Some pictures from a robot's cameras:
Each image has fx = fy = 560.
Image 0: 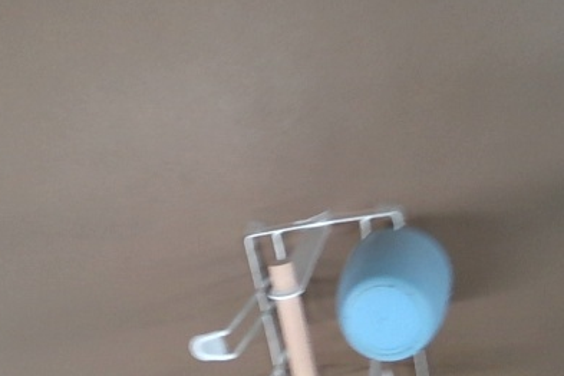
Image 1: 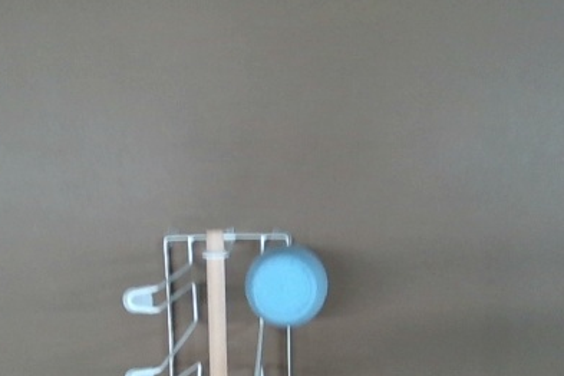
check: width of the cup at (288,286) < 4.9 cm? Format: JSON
{"estimate": false}
